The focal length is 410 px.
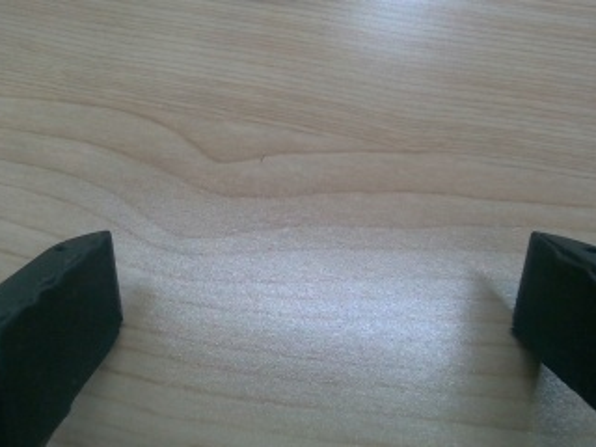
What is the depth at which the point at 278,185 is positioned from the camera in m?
0.115

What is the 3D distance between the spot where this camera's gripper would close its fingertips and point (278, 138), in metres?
0.035

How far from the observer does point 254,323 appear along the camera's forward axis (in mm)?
99

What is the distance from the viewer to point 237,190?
114 mm

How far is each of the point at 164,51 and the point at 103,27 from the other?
2.7 cm

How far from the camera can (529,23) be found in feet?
0.483

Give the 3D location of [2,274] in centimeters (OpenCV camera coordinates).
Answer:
(-7.7, 1.3, 10.1)

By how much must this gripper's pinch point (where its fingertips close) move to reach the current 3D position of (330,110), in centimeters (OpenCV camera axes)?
(0.6, -4.2, 1.5)

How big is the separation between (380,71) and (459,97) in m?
0.026

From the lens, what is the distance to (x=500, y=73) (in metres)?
0.136

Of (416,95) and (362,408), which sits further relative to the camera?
(416,95)

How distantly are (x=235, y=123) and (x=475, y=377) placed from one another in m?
0.094

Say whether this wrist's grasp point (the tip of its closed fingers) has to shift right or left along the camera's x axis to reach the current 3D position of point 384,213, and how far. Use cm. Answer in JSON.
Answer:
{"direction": "right", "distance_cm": 2.0}

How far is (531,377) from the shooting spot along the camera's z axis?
96 millimetres

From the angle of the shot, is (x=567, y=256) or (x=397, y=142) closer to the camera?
(x=567, y=256)

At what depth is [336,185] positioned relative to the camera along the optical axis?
0.116 meters

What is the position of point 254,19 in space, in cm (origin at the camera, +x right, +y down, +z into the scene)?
(-1.6, -7.3, 14.4)

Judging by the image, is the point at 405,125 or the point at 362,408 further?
the point at 405,125

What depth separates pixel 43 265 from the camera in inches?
2.67

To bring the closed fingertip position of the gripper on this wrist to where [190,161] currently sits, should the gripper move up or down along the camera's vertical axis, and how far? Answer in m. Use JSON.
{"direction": "up", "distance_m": 0.025}

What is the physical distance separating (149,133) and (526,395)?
0.121m

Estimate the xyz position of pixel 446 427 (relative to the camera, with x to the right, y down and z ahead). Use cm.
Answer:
(3.3, 4.5, 9.0)

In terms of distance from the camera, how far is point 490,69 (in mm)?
137

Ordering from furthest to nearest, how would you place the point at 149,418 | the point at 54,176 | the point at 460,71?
1. the point at 460,71
2. the point at 54,176
3. the point at 149,418

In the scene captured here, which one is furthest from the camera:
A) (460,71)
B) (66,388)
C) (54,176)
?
(460,71)

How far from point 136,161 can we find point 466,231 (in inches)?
3.75

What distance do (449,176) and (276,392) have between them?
3.00 inches
